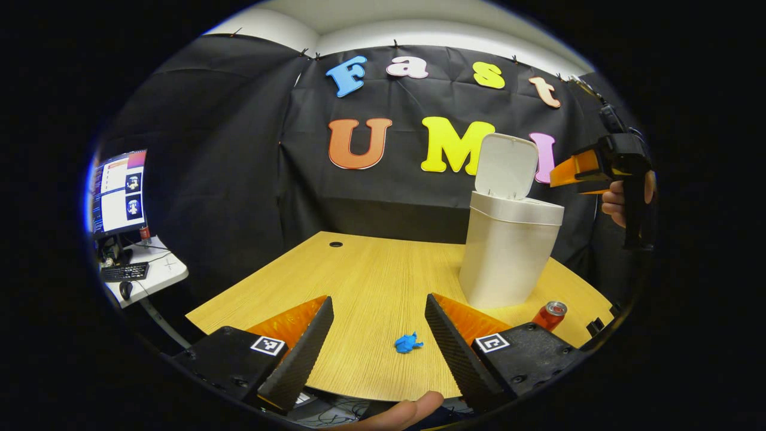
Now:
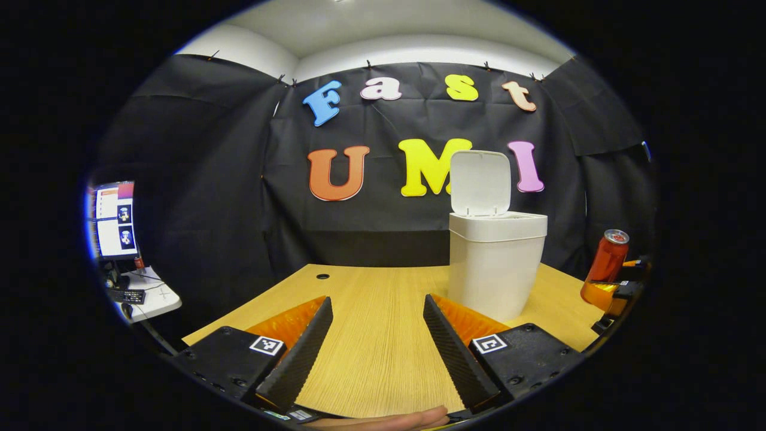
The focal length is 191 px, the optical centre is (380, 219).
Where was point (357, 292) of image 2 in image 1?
[371, 262]
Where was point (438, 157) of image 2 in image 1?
[460, 136]
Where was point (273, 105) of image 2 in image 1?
[294, 76]
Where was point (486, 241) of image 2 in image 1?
[508, 221]
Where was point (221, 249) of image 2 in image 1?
[232, 215]
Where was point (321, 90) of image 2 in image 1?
[345, 64]
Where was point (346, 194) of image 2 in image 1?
[366, 163]
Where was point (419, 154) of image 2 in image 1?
[442, 132]
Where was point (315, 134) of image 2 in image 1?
[337, 104]
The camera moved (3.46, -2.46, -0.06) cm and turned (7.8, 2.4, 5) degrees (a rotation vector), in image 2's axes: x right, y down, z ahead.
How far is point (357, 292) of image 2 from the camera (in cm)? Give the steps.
Same point in image 1: (371, 262)
Lens distortion: too large to triangulate
Depth ≈ 55.8 cm
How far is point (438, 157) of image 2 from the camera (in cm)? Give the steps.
Same point in image 1: (460, 136)
Lens distortion: too large to triangulate
Depth ≈ 79.3 cm
